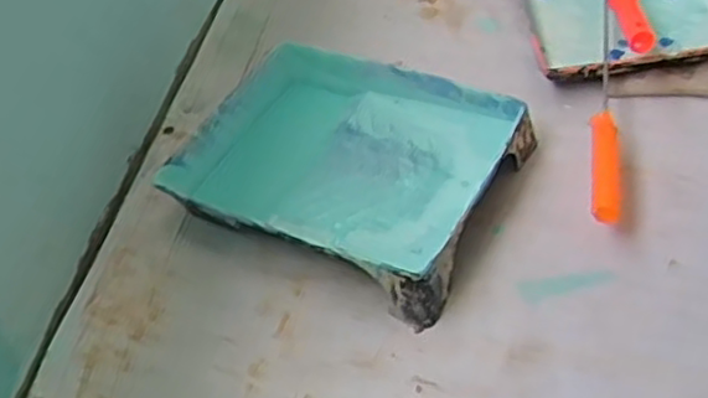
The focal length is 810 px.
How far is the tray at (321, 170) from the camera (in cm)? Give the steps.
Opposite edges: (160, 168), (440, 316)
Real span ≈ 36.0 cm
Span in pixels = √((440 − 160)² + (316 − 168)²) = 317 px
Distance from the camera = focal length × real span / span in pixels = 810 × 36.0 / 317 = 92.0 cm
